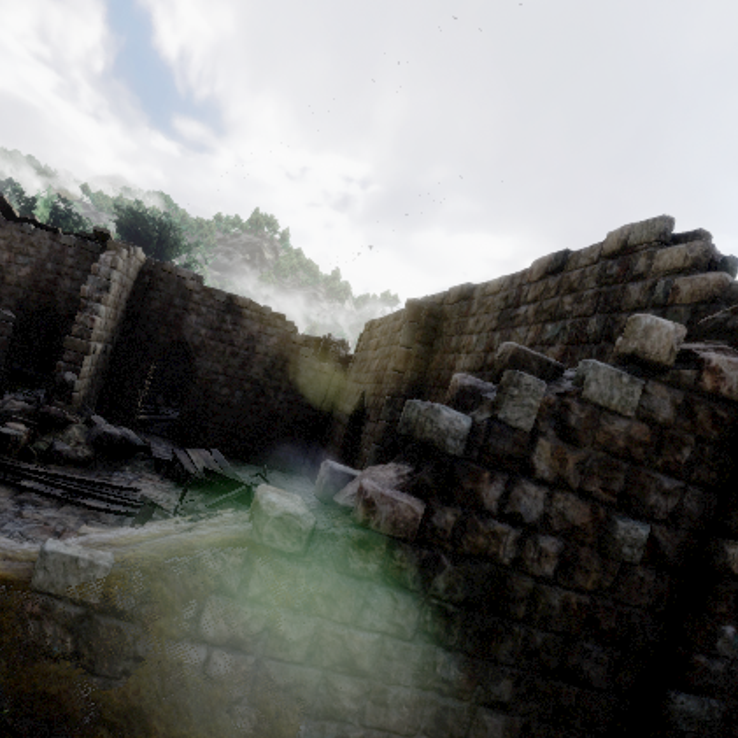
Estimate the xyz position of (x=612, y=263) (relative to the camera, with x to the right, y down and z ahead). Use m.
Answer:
(3.45, -1.44, 8.61)

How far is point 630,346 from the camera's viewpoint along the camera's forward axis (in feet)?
17.0

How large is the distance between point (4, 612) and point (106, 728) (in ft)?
3.98

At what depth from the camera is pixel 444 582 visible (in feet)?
15.7

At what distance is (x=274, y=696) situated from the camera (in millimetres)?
4368

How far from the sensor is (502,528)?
4.90 m

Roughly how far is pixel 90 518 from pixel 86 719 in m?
6.67

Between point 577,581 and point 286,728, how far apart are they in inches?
113

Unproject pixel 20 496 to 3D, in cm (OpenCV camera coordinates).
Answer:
(-657, 242, 981)

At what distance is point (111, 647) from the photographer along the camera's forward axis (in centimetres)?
403

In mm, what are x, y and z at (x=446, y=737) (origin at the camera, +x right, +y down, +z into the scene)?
(683, 3308, 4780)

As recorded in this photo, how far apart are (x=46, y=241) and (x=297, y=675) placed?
2233 cm

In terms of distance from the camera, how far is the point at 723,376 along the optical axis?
5306 millimetres

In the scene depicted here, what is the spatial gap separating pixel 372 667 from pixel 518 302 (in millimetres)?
7868

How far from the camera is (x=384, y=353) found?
18.4 m

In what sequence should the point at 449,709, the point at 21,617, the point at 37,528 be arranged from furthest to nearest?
the point at 37,528 > the point at 449,709 > the point at 21,617

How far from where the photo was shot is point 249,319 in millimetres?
23635

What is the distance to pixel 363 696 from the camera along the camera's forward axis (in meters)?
4.58

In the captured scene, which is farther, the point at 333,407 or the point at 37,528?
the point at 333,407

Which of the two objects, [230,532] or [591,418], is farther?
[591,418]

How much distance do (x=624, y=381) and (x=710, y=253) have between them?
3.13 m

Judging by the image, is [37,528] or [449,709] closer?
[449,709]

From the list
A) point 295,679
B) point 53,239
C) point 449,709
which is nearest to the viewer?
point 295,679
